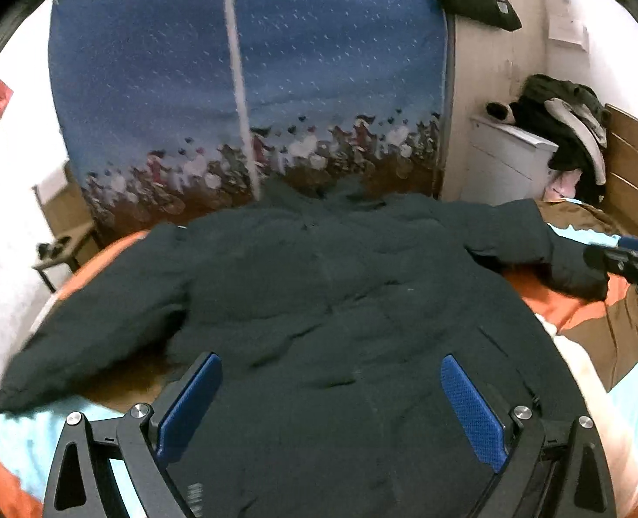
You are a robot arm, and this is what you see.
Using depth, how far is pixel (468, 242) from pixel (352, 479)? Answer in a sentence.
Between pixel (468, 242) and pixel (352, 479), the distance is 41 centimeters.
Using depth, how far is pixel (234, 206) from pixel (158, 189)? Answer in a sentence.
Between pixel (234, 206) and pixel (158, 189), the distance is 30 centimeters.
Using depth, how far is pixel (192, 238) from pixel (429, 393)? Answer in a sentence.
Between pixel (192, 238) and pixel (429, 393), the distance is 43 centimeters.
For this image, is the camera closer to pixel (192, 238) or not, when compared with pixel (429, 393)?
no
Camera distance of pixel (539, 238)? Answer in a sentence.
Along the camera's viewing axis, pixel (539, 238) is 35 centimeters out.
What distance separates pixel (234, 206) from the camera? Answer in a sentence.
The estimated depth of pixel (234, 206) from the camera is 93 centimeters.
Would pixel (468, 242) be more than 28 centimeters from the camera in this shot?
yes
